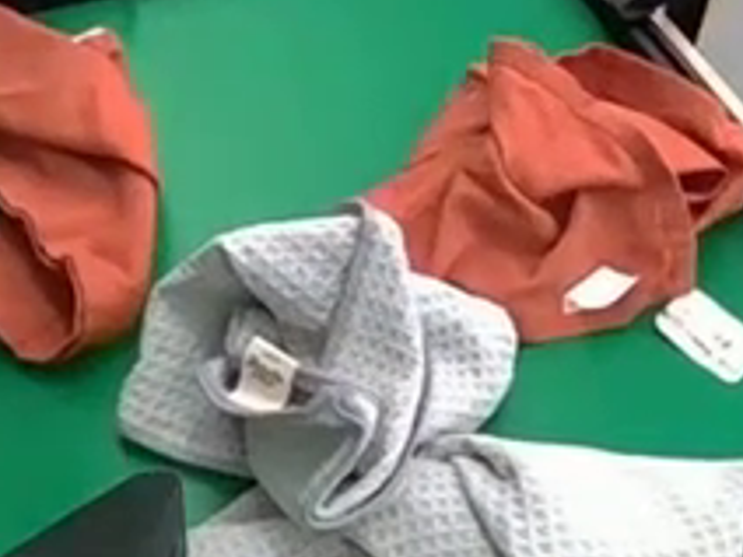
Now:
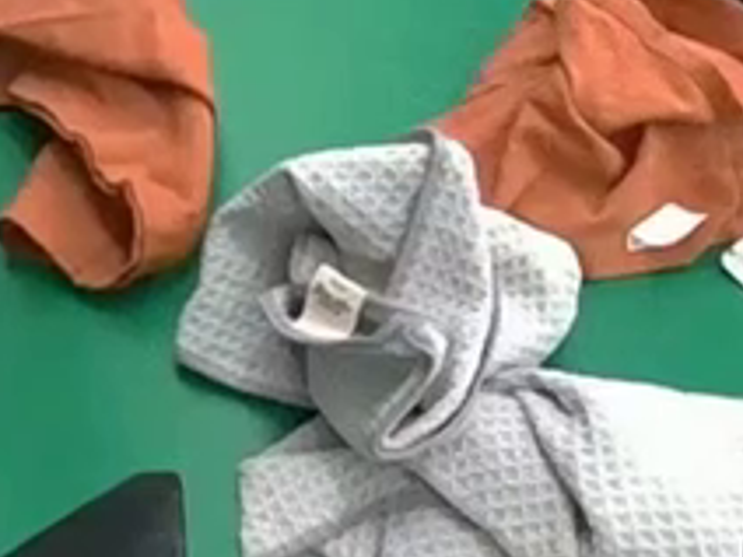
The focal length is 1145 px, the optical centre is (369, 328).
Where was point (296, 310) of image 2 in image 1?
[231, 381]
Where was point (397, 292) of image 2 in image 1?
[331, 362]
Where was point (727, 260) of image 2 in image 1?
[661, 322]
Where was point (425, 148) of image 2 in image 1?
[355, 221]
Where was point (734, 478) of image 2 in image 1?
[664, 538]
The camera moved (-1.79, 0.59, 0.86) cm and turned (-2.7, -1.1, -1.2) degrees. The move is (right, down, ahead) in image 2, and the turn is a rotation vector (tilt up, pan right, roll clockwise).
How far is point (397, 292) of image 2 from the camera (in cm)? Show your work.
Match in image 1: (331, 362)
Lens distortion: small
Corrected for the turn = (331, 362) rotated by (2.7, 1.1, 1.2) degrees = (353, 307)
Parallax in x = 353 − 397 = -44 px
Pixels from centre = 353 − 369 = -16 px
Depth = (focal length × move right − pixels from centre × move ahead) ÷ parallax = (1145 × (-1.79) − (-16) × 0.86) ÷ (-44) = (-2049.55 − (-13.76)) ÷ (-44) = -2035.79 ÷ (-44) = 46.3 cm
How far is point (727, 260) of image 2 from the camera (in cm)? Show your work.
Match in image 1: (661, 322)
Lens distortion: small
Corrected for the turn = (661, 322) rotated by (2.7, 1.1, 1.2) degrees = (686, 274)
Parallax in x = 686 − 727 = -41 px
Pixels from centre = 686 − 369 = 317 px
Depth = (focal length × move right − pixels from centre × move ahead) ÷ parallax = (1145 × (-1.79) − 317 × 0.86) ÷ (-41) = (-2049.55 − 272.62) ÷ (-41) = -2322.17 ÷ (-41) = 56.6 cm
